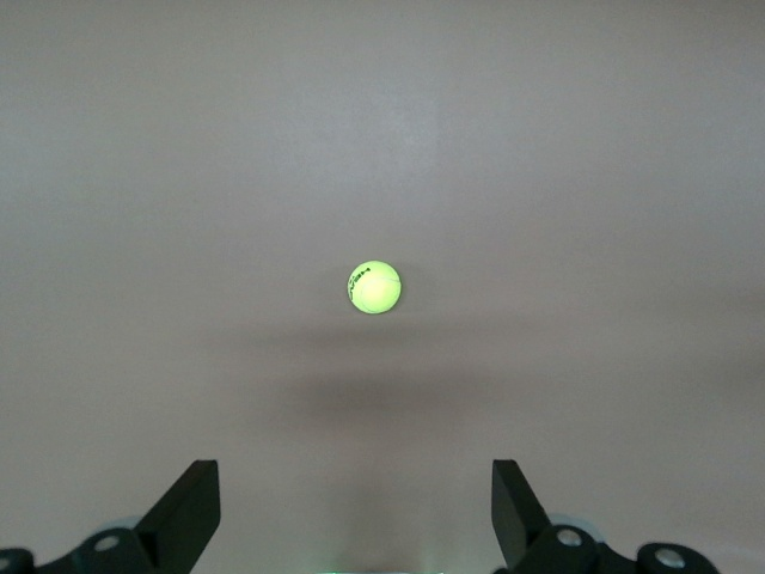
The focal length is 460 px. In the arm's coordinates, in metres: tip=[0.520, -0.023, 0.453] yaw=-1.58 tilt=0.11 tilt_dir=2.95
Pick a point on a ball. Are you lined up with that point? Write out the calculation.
Ball: at (375, 281)
Where the gripper would land: (384, 278)
Error right in the picture ≈ -0.010 m
Error up in the picture ≈ -0.004 m
Picture right, in the arm's axes = (cos(yaw), sin(yaw)) = (cos(-1.58), sin(-1.58)) = (-0.009, -1.000)
Picture up, in the arm's axes = (-sin(yaw), cos(yaw)) = (1.000, -0.009)
Move = error right * picture right + error up * picture up = -0.010 * (-0.009, -1.000) + (-0.004) * (1.000, -0.009) = (-0.004, 0.010) m
New position = tip + move = (0.520, -0.023) + (-0.004, 0.010) = (0.516, -0.013) m
Length of the move = sqrt((-0.004)^2 + 0.010^2) = 0.011 m
Lined up (within 0.02 m)? 0.011 < 0.02, so yes
